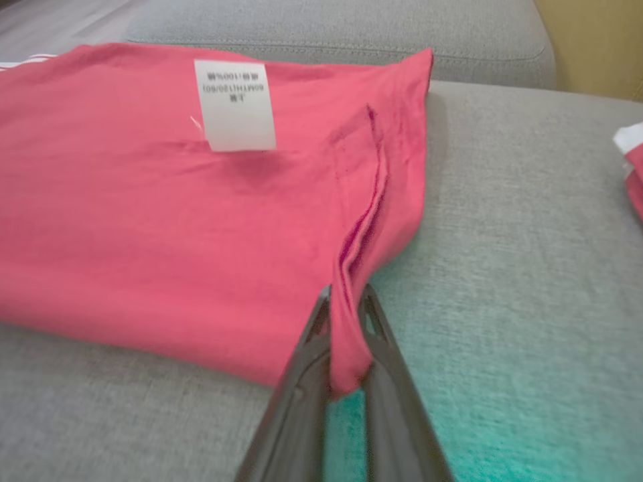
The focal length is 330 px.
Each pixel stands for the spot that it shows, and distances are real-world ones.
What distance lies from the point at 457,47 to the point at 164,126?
30.7 cm

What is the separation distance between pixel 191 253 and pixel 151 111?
11.1cm

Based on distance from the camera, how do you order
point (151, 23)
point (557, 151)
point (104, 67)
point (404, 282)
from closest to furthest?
point (404, 282)
point (557, 151)
point (104, 67)
point (151, 23)

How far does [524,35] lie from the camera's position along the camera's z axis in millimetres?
352

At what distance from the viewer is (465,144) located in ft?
0.535

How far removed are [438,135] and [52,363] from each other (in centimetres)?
18.0

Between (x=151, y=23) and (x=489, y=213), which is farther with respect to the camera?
(x=151, y=23)

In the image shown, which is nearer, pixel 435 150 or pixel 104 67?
pixel 435 150

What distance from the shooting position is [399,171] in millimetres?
133

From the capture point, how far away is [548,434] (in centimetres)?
7.8

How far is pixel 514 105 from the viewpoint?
195mm

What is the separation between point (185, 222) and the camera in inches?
5.06

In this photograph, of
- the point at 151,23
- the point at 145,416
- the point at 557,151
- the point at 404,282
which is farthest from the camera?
the point at 151,23

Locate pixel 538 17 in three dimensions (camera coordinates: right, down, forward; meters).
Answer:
(0.263, -0.272, 0.394)

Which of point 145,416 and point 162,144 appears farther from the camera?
point 162,144

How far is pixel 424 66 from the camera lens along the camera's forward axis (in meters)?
0.187

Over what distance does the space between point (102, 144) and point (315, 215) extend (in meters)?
0.116

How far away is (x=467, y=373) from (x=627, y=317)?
6.0 centimetres

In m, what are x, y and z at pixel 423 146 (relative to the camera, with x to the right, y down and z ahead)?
(0.044, -0.041, 0.144)

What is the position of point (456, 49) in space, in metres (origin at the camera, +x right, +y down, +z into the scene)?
(0.138, -0.196, 0.340)

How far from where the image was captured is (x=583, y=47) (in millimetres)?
367

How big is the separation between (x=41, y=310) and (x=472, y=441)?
5.16 inches

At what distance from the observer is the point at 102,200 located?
5.44 inches
